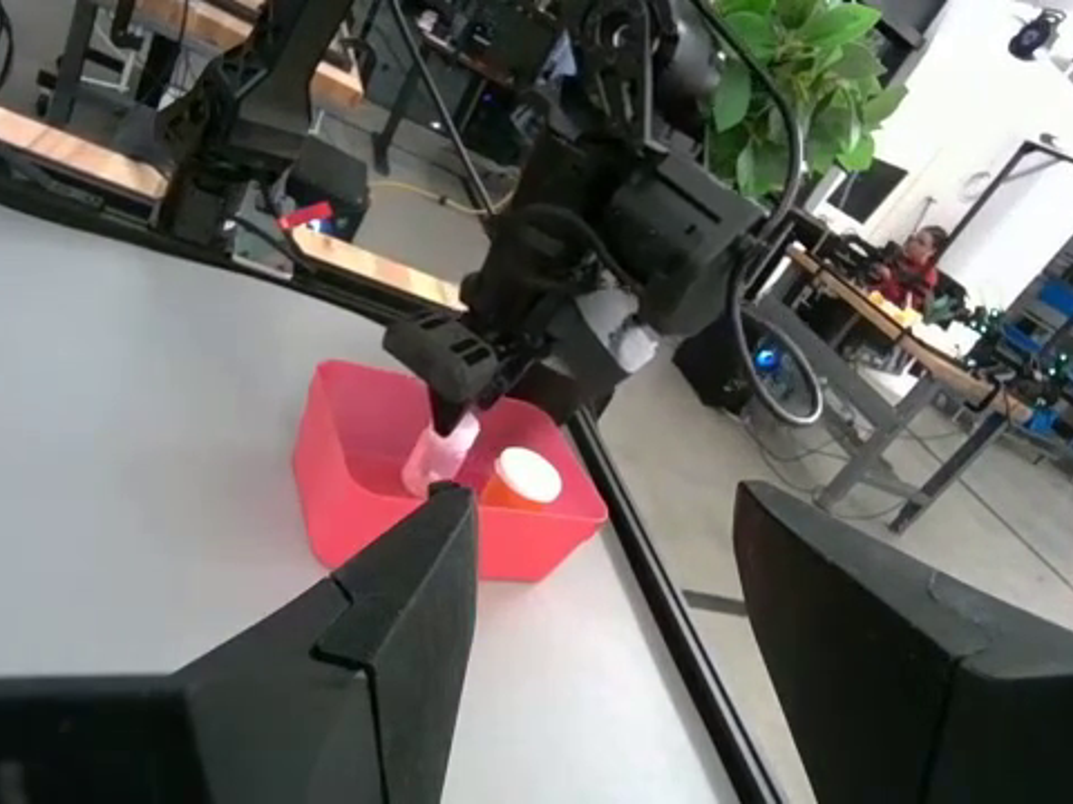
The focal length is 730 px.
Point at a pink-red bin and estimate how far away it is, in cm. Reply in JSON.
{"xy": [367, 405], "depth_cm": 47.6}
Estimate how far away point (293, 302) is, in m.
0.625
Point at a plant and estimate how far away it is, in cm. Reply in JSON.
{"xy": [805, 36], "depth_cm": 38.8}
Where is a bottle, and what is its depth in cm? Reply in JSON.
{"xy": [437, 454], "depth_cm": 45.3}
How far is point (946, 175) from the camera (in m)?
4.633
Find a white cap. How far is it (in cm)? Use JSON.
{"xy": [526, 472], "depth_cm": 46.4}
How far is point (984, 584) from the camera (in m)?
3.274
